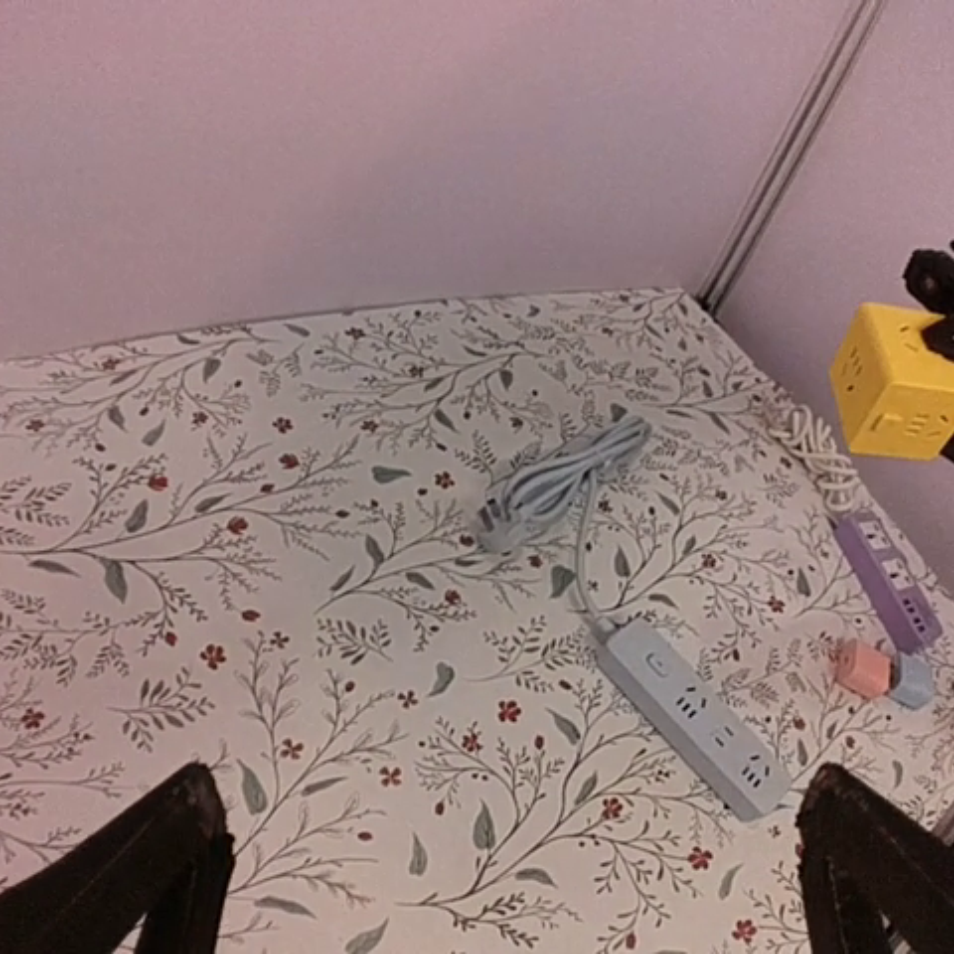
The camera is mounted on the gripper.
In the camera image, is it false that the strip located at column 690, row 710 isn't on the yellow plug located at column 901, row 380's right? No
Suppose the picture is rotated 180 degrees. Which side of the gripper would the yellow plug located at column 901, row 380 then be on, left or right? Left
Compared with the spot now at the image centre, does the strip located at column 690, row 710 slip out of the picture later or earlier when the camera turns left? Earlier
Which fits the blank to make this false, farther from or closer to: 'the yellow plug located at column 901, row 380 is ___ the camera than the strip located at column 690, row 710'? Farther from
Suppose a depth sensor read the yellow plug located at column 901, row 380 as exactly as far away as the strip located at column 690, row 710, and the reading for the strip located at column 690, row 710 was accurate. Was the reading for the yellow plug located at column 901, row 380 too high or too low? Too high
